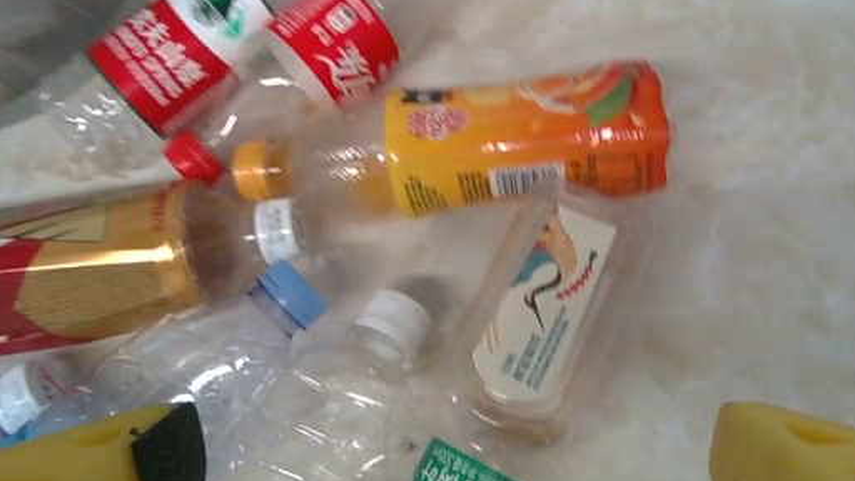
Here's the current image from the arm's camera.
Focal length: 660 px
Question: Suppose the camera faces due south. Is the gold-and-red bottle at x=52, y=273 on the west or east side of the orange bottle at x=503, y=139?
Answer: East

Question: Looking from the camera, should the label 'the orange bottle at x=503, y=139 is on the right of the gold-and-red bottle at x=52, y=273' be rejected?
Answer: No

